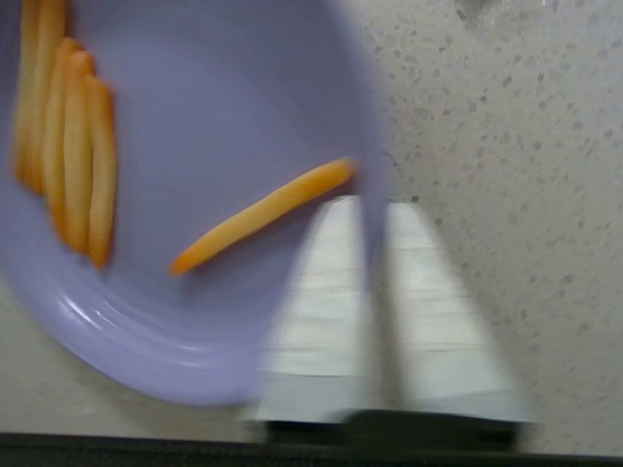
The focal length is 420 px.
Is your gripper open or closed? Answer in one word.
Closed
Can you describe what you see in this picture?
A plate with several French fries on it sits on a speckled surface, with the two fingers of your gripper at the plate's edge.
what depth is the surface at 60,135 at
Depth: 199 mm.
what is distance of the plate @ 204,130 to the camera
Looks like 177 mm.
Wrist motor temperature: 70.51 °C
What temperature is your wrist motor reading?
My wrist motor is reading 70.51 °C.
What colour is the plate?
Light purple
